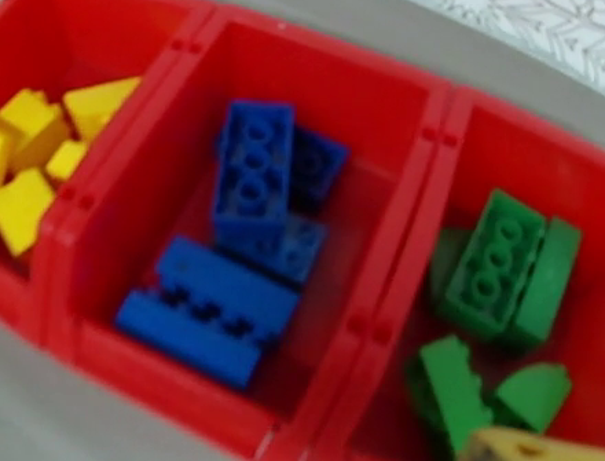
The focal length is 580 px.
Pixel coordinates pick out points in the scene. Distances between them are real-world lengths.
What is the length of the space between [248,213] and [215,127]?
0.214 ft

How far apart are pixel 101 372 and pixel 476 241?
178 millimetres

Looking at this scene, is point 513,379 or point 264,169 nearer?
point 513,379

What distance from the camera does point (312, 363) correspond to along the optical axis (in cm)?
26.7

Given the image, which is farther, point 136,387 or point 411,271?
point 136,387

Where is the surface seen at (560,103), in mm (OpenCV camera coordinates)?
(177, -81, 352)

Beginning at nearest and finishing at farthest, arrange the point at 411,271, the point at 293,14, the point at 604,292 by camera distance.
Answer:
the point at 411,271 → the point at 604,292 → the point at 293,14

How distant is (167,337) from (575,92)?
31.0cm

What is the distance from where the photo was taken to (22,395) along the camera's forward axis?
253 mm

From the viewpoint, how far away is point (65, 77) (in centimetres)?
33.7

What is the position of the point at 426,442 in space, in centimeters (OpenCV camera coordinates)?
(6.0, 9.8, 25.1)

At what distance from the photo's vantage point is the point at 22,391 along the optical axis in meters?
0.25

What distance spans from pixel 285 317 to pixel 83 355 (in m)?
0.09

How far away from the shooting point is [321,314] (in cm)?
27.8

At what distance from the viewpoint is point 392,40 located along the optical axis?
0.37 metres

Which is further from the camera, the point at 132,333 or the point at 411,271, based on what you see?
the point at 132,333

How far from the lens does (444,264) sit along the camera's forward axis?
27.3cm

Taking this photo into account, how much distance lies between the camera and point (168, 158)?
0.26 metres

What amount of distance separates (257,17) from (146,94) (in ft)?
0.22

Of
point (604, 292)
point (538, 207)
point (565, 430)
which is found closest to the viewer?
point (565, 430)

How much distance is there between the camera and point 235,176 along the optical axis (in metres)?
0.27

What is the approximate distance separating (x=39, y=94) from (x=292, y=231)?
0.16 m

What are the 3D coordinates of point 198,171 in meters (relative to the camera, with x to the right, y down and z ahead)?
(-0.054, -0.031, 0.297)
